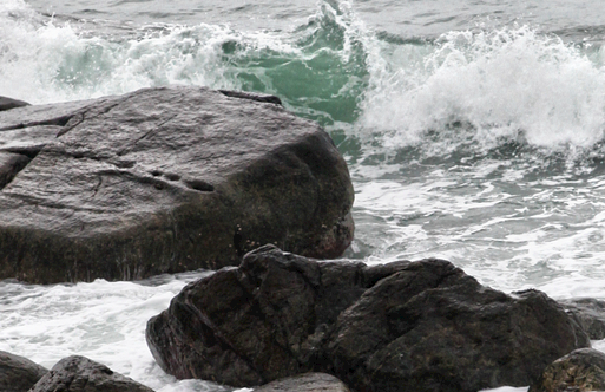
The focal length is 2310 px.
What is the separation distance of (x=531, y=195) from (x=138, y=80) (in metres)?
8.12

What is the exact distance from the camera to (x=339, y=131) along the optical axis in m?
26.5

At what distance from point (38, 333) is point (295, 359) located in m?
2.58

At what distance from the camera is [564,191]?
21203mm

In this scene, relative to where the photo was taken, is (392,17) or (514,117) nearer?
(514,117)

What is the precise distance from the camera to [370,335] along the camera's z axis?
12.6 meters

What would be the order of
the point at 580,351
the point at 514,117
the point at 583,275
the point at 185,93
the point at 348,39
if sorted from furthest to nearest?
the point at 348,39
the point at 514,117
the point at 185,93
the point at 583,275
the point at 580,351

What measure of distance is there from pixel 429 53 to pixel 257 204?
38.5 ft

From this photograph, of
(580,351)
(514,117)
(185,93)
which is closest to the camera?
(580,351)

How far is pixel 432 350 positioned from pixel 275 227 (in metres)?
4.73

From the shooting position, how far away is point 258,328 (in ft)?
42.6

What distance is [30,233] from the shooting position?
16.4m

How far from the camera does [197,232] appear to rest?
16.6 meters

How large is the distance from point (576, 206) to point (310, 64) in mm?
9137

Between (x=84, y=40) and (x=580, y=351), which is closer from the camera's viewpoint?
(x=580, y=351)

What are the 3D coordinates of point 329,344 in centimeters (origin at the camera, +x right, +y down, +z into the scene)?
(15, 81, 1265)

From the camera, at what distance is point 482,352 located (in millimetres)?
12512

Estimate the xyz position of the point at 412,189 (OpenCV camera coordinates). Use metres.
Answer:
(1.06, -0.06, 22.27)

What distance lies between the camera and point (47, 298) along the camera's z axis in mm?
15872

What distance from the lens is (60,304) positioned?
1565 cm

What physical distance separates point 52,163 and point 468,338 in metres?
5.93

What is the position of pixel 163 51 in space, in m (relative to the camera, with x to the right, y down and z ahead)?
(-1.75, -1.81, 29.12)

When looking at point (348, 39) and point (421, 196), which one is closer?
point (421, 196)
